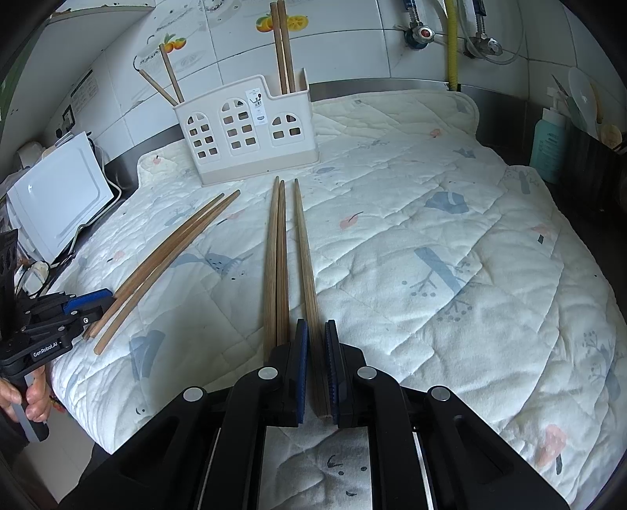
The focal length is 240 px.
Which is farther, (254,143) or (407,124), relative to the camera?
(407,124)

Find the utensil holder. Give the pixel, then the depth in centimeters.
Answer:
[245,133], 28.2 centimeters

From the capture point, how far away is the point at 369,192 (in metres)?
0.231

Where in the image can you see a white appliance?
(59, 195)

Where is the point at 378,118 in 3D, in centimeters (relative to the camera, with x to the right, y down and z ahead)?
(11.8, -26.7, 36.3)

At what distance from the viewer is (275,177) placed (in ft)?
0.986

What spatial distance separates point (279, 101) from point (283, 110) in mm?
13

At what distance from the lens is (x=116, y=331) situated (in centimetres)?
15.2

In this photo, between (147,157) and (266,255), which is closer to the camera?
(266,255)

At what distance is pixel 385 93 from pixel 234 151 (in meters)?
0.278

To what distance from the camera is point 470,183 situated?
0.700 feet

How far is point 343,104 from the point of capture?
359 millimetres

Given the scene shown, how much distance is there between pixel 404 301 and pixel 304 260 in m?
0.072

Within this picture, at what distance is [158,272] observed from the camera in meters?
0.197

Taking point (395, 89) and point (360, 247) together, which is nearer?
point (360, 247)

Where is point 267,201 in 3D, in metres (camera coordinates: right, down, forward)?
(-0.049, -0.072, 0.253)

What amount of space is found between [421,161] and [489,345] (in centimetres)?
25.7

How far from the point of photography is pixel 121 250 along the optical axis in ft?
0.831

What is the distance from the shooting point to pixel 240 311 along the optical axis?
14.9 cm
